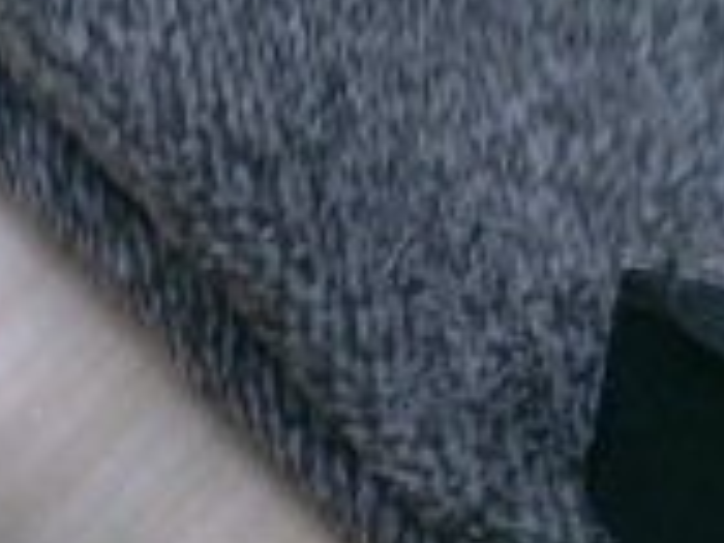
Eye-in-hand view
**Estimate how far from the lens the point at (106,483) is. Use m.**
0.116 m

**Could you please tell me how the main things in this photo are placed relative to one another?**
The grey fabric is next to a pale surface at the lower left, and a black object is at its right.

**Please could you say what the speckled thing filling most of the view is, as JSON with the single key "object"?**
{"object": "grey fabric"}

**If I'm looking through this camera, how far away is the towel located at (457,54) (m)?**
0.111 m

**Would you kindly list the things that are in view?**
In view are a speckled grey fabric, a pale streaked surface and part of a plain black object.

